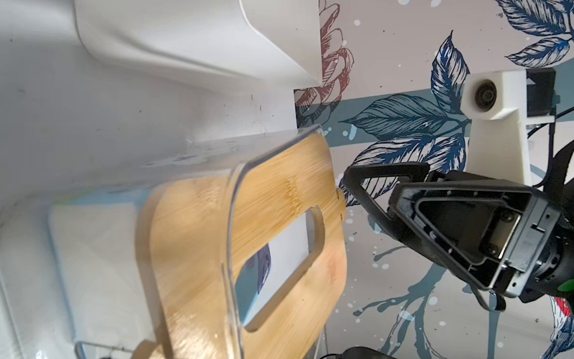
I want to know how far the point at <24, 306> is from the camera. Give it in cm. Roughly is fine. Approximately 12cm.
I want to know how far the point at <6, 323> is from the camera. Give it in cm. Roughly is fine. Approximately 12cm.
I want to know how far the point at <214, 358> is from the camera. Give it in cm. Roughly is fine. Approximately 11cm.
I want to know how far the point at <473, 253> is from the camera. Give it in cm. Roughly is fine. Approximately 22cm.
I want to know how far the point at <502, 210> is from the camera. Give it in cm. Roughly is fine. Approximately 22cm.
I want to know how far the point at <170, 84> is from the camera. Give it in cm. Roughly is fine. Approximately 24cm.
